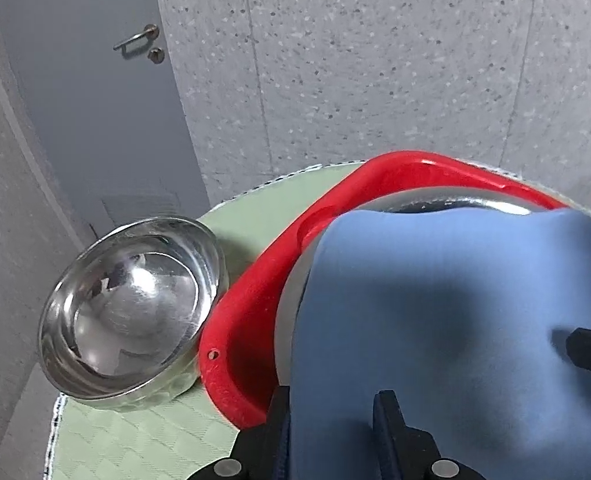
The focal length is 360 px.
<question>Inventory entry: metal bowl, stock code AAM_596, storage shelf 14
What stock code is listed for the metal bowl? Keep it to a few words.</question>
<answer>AAM_596</answer>
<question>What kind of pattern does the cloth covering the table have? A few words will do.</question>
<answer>Quilted diamond pattern</answer>
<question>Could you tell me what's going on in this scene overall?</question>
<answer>A black gripper is at a smooth blue object in front of a red basin with a metal bowl-like item inside it. Another shiny metal bowl sits tilted to the left on a light green cloth. Behind them are a grey wall and a grey door.</answer>
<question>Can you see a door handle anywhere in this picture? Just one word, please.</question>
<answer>Yes</answer>
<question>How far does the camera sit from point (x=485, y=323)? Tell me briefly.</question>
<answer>The scene depth at point (x=485, y=323) is 18.5 cm.</answer>
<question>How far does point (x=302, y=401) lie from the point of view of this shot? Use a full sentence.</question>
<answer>From where the picture was taken, point (x=302, y=401) is about 11.2 cm away.</answer>
